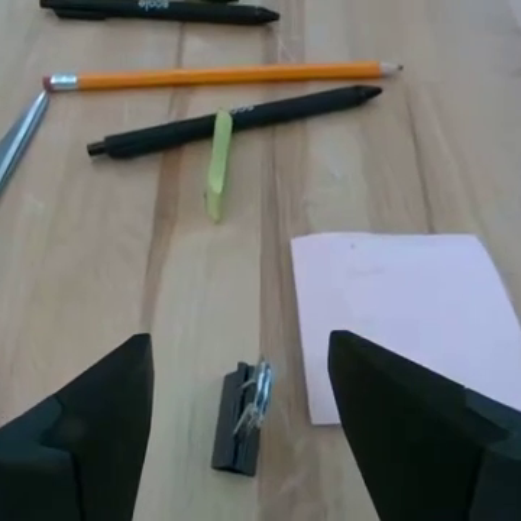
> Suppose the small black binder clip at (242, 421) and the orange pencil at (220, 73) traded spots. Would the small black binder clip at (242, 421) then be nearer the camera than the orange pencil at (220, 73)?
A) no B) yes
A
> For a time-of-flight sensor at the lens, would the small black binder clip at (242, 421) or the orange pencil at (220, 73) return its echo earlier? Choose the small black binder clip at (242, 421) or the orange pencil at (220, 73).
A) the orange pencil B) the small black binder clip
B
